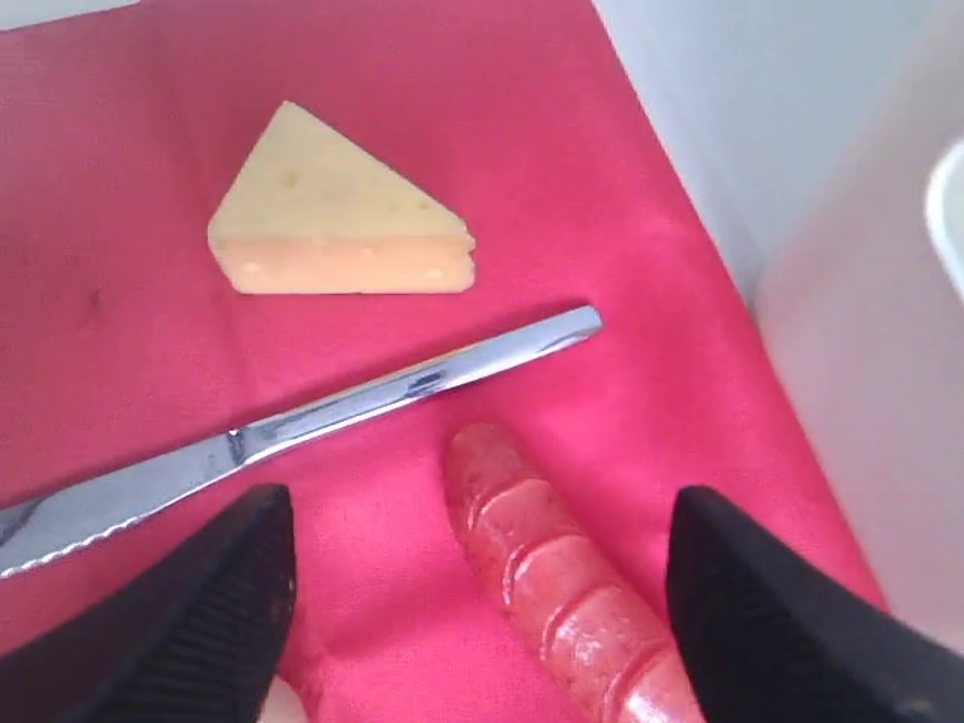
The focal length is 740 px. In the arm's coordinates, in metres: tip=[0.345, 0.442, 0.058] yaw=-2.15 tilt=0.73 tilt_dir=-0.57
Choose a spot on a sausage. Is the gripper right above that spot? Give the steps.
Sausage: at (550, 580)
Where the gripper would land: (480, 569)
Gap right in the image ≈ 0.016 m
Gap up in the image ≈ -0.003 m
Image right, in the arm's axes = (cos(yaw), sin(yaw)) = (cos(-2.15), sin(-2.15)) = (-0.547, -0.837)
Image up, in the arm's axes = (-sin(yaw), cos(yaw)) = (0.837, -0.547)
Move = gap right × image right + gap up × image up = 0.016 × (-0.547, -0.837) + (-0.003) × (0.837, -0.547) = (-0.011, -0.012) m
Goal = tip + move = (0.345, 0.442) + (-0.011, -0.012) = (0.334, 0.430) m
Distance to move = √((-0.011)² + (-0.012)²) = 0.016 m
Lined up (within 0.02 m)? 0.016 < 0.02, so yes
